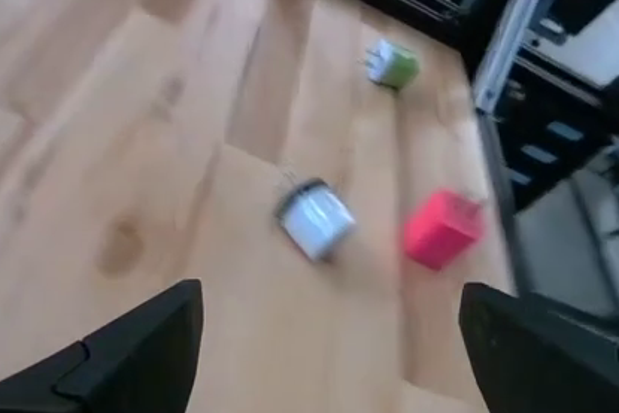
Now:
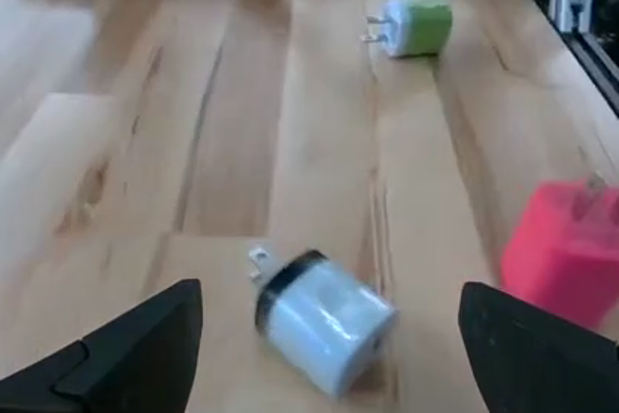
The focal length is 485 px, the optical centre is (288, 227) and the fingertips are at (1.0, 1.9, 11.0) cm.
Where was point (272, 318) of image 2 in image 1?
[292, 211]
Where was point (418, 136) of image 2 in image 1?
[377, 138]
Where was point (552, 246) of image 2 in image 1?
[439, 220]
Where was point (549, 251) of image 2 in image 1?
[436, 220]
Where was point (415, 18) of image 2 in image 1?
[395, 62]
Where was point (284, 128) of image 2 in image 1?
[297, 103]
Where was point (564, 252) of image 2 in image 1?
[444, 224]
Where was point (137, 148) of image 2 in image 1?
[200, 77]
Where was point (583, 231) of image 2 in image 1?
[454, 217]
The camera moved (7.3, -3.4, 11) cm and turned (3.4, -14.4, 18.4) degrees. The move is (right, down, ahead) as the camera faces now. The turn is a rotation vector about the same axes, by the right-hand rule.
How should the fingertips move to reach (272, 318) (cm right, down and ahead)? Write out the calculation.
Match in image 1: (292, 211)
Lens distortion: small
Without the rotation = (292, 211) rotated by (-3.4, 14.4, -18.4) degrees = (414, 219)
Parallax in x = 414 - 272 = 142 px
Pixels from centre = 414 - 288 = 126 px
Depth = (focal length * move right - pixels from centre * move ahead) / parallax = (485 * 7.3 - 126 * 11) / 142 = (3540.5 - 1386) / 142 = 2154.5 / 142 = 15.2 cm
Right of the camera = (x - centre x) * depth / focal length = (272 - 288) * 15.2 / 485 = -0.5 cm
Down from the camera = (y - centre y) * depth / focal length = (318 - 227) * 15.2 / 485 = 2.9 cm
From the fingertips = (right, down, depth) - fingertips = (-0.5, 2.9, 15.2) - (1.0, 1.9, 11.0) = (-1.5, 1.0, 4.2) cm
Between the fingers? no
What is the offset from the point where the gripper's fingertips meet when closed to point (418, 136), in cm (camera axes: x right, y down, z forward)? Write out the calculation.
Match in image 1: (377, 138)
Lens distortion: small
Without the rotation = (377, 138) rotated by (-3.4, 14.4, -18.4) degrees = (477, 117)
Parallax in x = 477 - 418 = 59 px
Pixels from centre = 477 - 288 = 189 px
Depth = (focal length * move right - pixels from centre * move ahead) / parallax = (485 * 7.3 - 189 * 11) / 59 = (3540.5 - 2079) / 59 = 1461.5 / 59 = 24.8 cm
Right of the camera = (x - centre x) * depth / focal length = (418 - 288) * 24.8 / 485 = 6.6 cm
Down from the camera = (y - centre y) * depth / focal length = (136 - 227) * 24.8 / 485 = -4.7 cm
From the fingertips = (right, down, depth) - fingertips = (6.6, -4.7, 24.8) - (1.0, 1.9, 11.0) = (5.6, -6.6, 13.8) cm
Between the fingers? no
